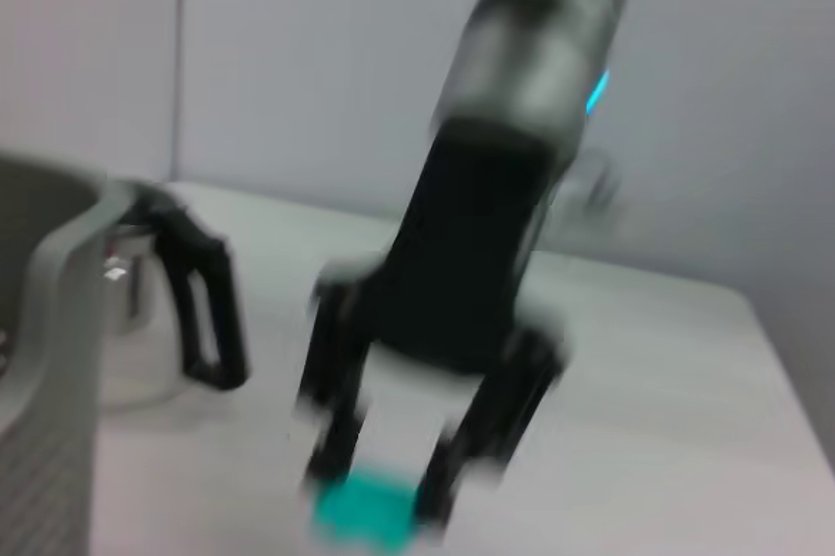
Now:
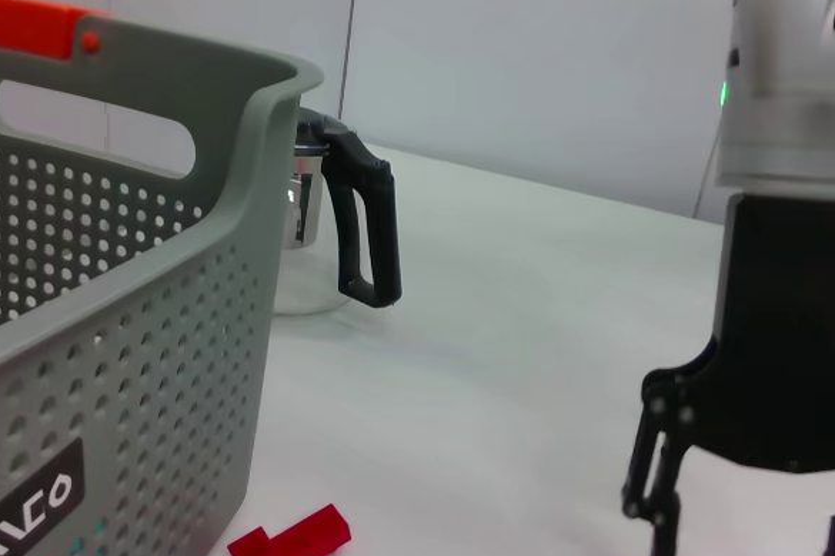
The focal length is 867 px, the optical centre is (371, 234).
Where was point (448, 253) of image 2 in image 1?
[300, 308]
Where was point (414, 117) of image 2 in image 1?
[258, 156]
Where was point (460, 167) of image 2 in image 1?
[309, 205]
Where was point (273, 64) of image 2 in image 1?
[72, 185]
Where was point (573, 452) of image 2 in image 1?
[435, 534]
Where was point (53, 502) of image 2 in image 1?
out of view
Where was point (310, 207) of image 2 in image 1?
[143, 287]
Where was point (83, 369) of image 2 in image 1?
out of view
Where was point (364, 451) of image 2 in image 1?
out of view
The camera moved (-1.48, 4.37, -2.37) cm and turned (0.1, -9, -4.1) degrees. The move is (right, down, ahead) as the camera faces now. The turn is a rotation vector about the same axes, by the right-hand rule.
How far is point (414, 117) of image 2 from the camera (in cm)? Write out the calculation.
Same point in image 1: (258, 156)
Lens distortion: small
Corrected for the turn = (258, 156) rotated by (-0.1, 9, 4.1) degrees = (400, 155)
Shift in y = 155 - 117 = 38 px
Pixels from centre = 155 - 234 = -79 px
Depth = (focal length × move down - pixels from centre × move ahead) / shift = (867 × 4.37 - (-79) × (-2.37)) / 38 = (3788.79 - 187.23) / 38 = 3601.56 / 38 = 94.8 cm
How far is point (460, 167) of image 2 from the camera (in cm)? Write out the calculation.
Same point in image 1: (309, 205)
Lens distortion: small
Corrected for the turn = (309, 205) rotated by (-0.1, 9, 4.1) degrees = (448, 207)
Shift in y = 207 - 167 = 40 px
Pixels from centre = 207 - 234 = -27 px
Depth = (focal length × move down - pixels from centre × move ahead) / shift = (867 × 4.37 - (-27) × (-2.37)) / 40 = (3788.79 - 63.99) / 40 = 3724.8 / 40 = 93.1 cm
